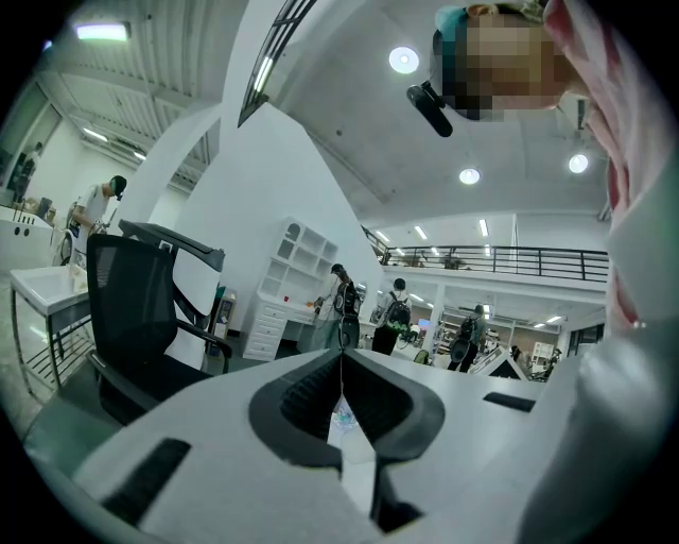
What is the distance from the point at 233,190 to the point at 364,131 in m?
4.437

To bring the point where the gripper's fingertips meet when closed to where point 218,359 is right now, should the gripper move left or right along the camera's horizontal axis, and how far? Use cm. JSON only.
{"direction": "left", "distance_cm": 122.7}

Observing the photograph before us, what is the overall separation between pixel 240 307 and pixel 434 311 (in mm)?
4599

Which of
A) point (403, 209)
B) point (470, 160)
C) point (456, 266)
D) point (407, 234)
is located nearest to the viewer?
point (470, 160)

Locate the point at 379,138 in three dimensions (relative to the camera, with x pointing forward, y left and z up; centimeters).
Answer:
(401.4, -124.8, 405.1)

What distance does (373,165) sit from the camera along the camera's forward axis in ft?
16.728

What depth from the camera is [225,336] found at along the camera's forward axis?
138.8 centimetres

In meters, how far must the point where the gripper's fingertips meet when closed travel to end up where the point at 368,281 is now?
3.397

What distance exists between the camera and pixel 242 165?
5.824 ft

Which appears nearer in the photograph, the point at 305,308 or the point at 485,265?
the point at 305,308

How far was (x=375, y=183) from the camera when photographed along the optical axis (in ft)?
19.427

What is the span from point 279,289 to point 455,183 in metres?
6.185

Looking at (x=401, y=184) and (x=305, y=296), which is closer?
(x=305, y=296)

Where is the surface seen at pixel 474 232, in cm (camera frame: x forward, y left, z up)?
(540.1, -569.4, 159.6)

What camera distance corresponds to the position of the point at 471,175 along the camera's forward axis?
2962mm

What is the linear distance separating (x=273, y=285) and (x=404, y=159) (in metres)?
5.425

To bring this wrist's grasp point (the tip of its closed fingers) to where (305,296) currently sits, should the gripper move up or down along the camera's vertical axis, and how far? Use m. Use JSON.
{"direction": "down", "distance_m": 0.363}

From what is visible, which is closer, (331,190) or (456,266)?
(331,190)

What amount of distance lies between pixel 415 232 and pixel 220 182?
7497 millimetres

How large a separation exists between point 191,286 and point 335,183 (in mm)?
2752

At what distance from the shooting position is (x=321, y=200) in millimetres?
2573

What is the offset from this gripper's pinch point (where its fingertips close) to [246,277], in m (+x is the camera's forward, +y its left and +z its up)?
(1.869, 1.248, -0.049)

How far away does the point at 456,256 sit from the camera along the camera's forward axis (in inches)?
188.69

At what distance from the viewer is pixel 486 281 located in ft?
10.507

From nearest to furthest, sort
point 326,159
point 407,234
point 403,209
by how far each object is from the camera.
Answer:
1. point 326,159
2. point 403,209
3. point 407,234

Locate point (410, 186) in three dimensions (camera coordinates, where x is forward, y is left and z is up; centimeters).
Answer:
(538.9, -272.1, 319.8)

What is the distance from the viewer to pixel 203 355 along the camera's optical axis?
87.6 cm
